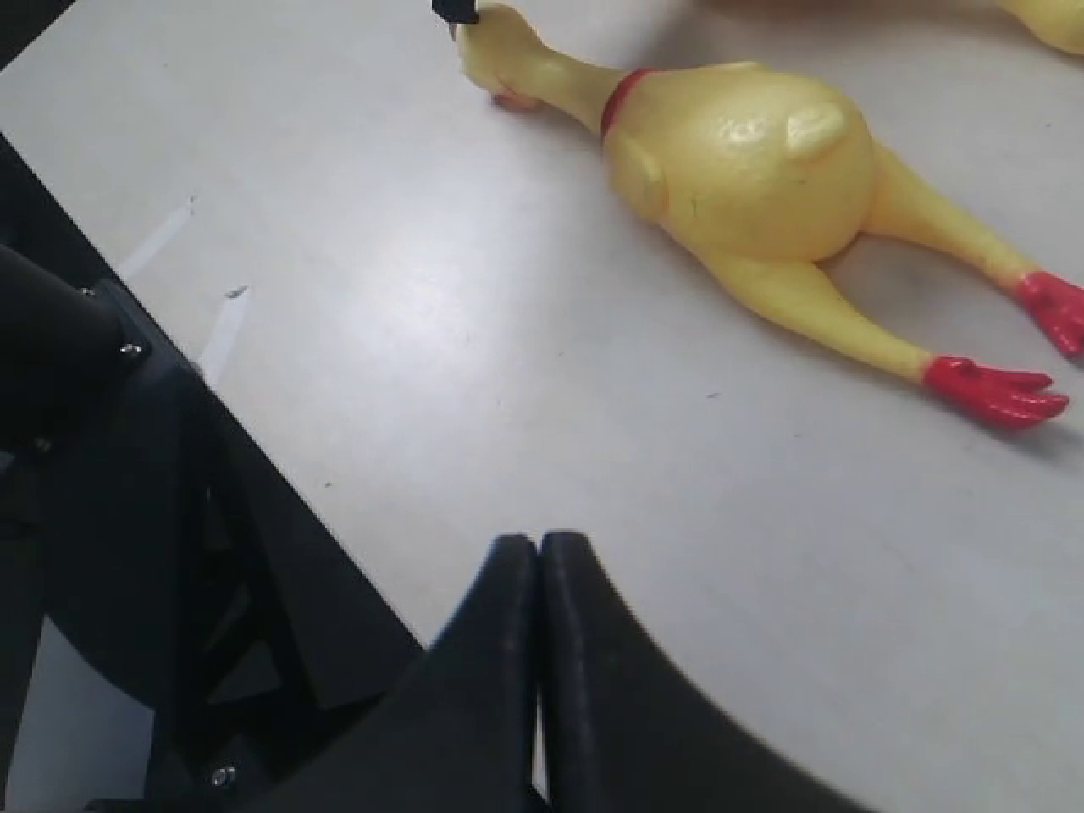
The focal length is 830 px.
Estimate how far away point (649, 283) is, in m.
0.408
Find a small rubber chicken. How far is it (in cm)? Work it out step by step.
Pixel: (754, 161)
Edges: (713, 273), (852, 103)
Span in the image = √((852 - 713)² + (273 - 103)²) = 220 px
Real span ≈ 8.6 cm
Depth = focal length · real span / span in the image = 830 · 8.6 / 220 = 32.4 cm
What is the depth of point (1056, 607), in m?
0.283
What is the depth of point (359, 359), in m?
0.457
